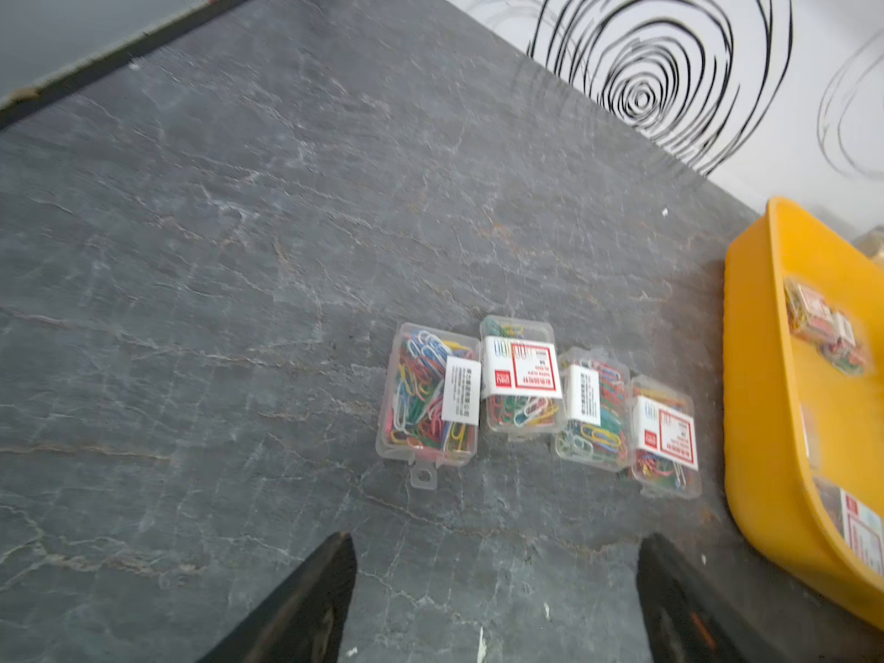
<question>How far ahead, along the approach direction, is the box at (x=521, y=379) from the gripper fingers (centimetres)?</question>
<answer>12.7</answer>
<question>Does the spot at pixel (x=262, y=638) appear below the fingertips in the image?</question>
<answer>yes</answer>
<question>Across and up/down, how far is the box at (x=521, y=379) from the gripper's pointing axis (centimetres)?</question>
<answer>1.4 right and 3.6 down</answer>
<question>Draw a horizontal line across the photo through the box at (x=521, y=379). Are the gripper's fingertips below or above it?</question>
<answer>below</answer>
